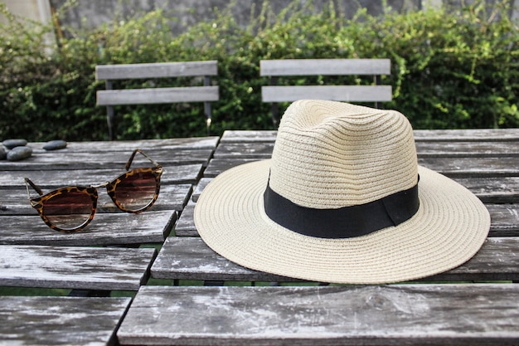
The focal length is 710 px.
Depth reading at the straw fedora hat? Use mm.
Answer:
approximately 767 mm
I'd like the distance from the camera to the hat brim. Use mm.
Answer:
approximately 742 mm
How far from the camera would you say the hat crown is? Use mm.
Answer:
approximately 778 mm
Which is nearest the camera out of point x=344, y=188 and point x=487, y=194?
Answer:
point x=344, y=188
